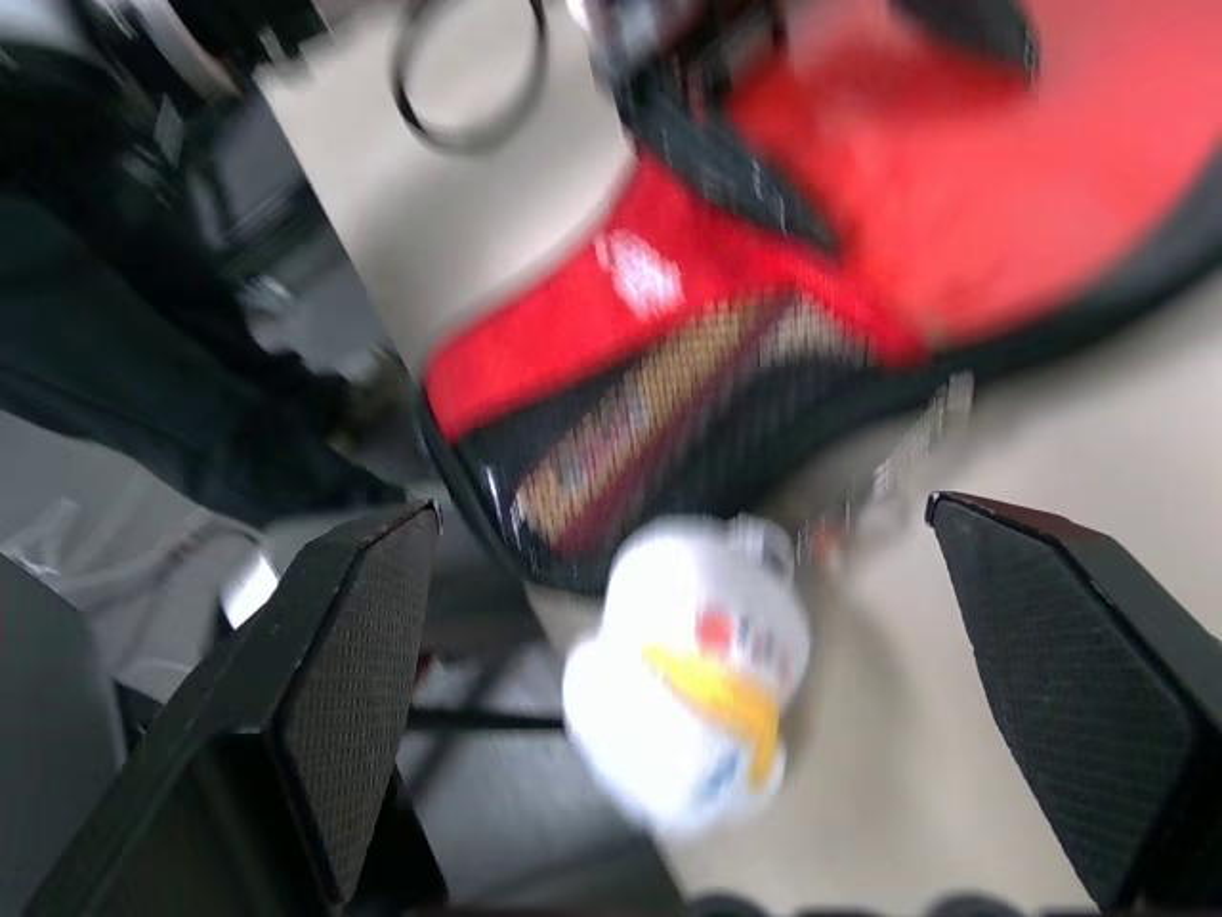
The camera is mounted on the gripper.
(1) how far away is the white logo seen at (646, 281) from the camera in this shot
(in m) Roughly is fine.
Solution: roughly 0.23 m
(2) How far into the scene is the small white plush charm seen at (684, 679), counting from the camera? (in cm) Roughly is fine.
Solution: roughly 17 cm
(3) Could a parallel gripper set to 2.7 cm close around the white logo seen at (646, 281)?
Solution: yes
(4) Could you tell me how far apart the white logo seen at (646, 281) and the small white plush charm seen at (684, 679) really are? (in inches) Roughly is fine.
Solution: roughly 5 in
